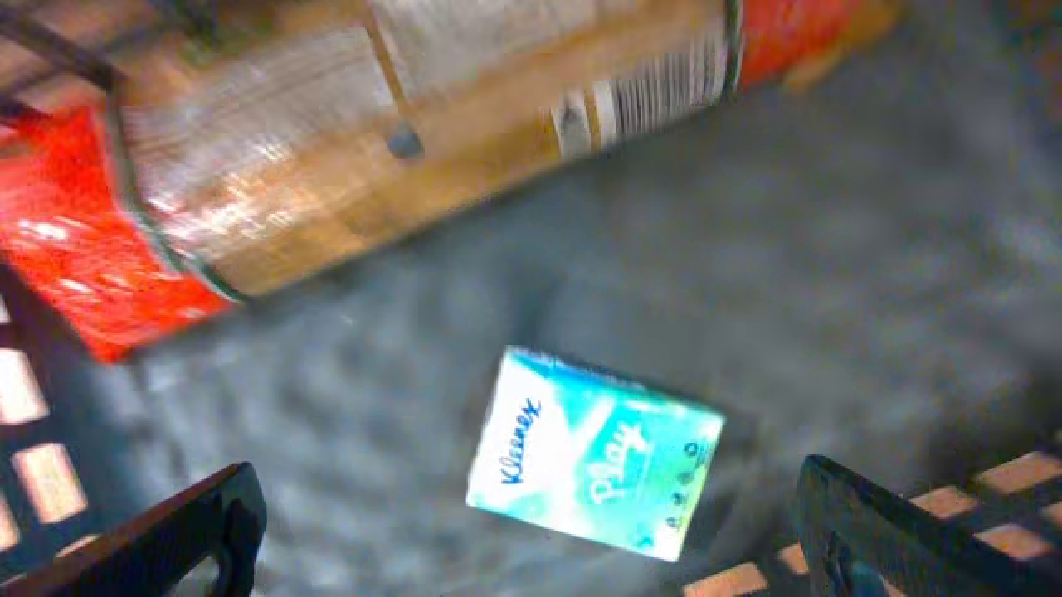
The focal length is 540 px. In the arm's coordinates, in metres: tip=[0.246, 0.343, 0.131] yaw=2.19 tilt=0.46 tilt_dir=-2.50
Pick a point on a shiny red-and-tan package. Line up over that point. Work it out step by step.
Shiny red-and-tan package: pixel (415, 115)
Spot straight below the gripper: (532, 396)
Offset right in the picture ~ -0.034 m
Offset up in the picture ~ 0.086 m
Picture right, in the arm's axes = (cos(yaw), sin(yaw)) = (cos(2.19), sin(2.19)) = (-0.580, 0.814)
Picture up, in the arm's axes = (-sin(yaw), cos(yaw)) = (-0.814, -0.580)
Move = offset right * picture right + offset up * picture up = -0.034 * (-0.580, 0.814) + 0.086 * (-0.814, -0.580) = (-0.050, -0.078) m
Goal = tip + move = (0.246, 0.343) + (-0.050, -0.078) = (0.196, 0.265) m
Distance to move = sqrt((-0.050)**2 + (-0.078)**2) = 0.093 m
Lined up before the move (within 0.02 m)? 0.093 >= 0.02, so no
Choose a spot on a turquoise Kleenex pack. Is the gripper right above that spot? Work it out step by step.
Turquoise Kleenex pack: pixel (594, 456)
Spot straight below the gripper: (532, 396)
Offset right in the picture ~ 0.023 m
Offset up in the picture ~ -0.021 m
Picture right, in the arm's axes = (cos(yaw), sin(yaw)) = (cos(2.19), sin(2.19)) = (-0.580, 0.814)
Picture up, in the arm's axes = (-sin(yaw), cos(yaw)) = (-0.814, -0.580)
Move = offset right * picture right + offset up * picture up = 0.023 * (-0.580, 0.814) + (-0.021) * (-0.814, -0.580) = (0.004, 0.031) m
Goal = tip + move = (0.246, 0.343) + (0.004, 0.031) = (0.250, 0.374) m
Distance to move = sqrt(0.004**2 + 0.031**2) = 0.031 m
Lined up (within 0.02 m)? 0.031 >= 0.02, so no
